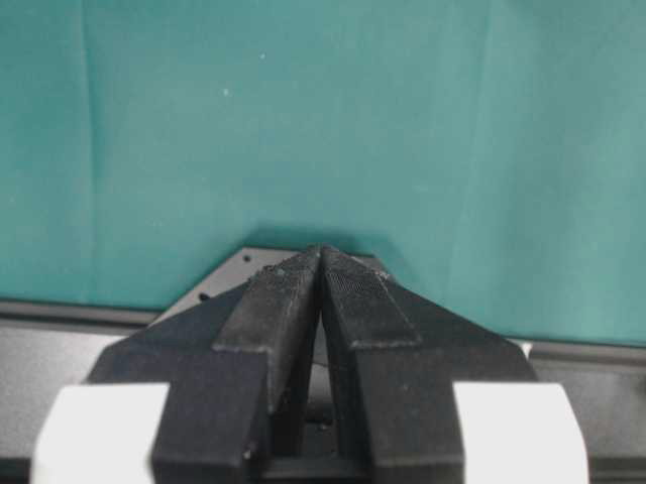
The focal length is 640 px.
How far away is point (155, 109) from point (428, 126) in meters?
0.173

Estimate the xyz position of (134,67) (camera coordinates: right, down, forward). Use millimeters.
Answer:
(-110, -106, 398)

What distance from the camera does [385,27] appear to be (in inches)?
15.48

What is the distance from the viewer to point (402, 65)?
39.9cm

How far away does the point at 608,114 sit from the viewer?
41.0 cm

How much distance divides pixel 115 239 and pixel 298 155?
5.31 inches

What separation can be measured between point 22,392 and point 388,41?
352 millimetres

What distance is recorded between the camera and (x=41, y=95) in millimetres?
402

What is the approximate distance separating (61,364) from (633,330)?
1.335 ft

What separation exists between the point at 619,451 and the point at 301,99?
0.353 meters

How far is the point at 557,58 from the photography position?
0.399 metres

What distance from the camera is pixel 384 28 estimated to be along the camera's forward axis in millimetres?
393

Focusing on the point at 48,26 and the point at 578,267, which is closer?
the point at 48,26

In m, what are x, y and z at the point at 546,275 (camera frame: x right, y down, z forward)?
(0.161, 0.026, 0.440)

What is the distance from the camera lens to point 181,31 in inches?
15.45

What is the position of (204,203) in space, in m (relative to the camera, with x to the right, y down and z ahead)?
(-0.071, -0.023, 0.423)

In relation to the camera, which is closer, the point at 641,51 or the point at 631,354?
the point at 641,51

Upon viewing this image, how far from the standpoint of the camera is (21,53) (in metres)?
0.395

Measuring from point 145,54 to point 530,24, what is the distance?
0.779 ft

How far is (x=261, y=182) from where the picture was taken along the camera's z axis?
420 mm
